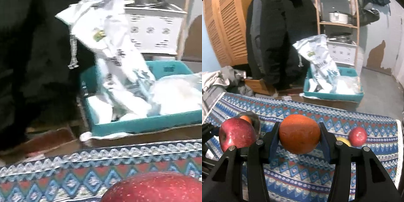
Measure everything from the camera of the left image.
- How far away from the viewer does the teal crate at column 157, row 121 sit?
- around 535 mm
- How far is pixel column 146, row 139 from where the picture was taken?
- around 558 mm
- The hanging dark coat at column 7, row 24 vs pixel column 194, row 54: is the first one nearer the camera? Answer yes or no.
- yes
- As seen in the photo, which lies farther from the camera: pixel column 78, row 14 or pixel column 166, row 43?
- pixel column 166, row 43
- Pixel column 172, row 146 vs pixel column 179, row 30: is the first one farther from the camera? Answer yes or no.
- no
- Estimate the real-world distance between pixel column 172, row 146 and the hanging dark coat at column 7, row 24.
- around 438 mm
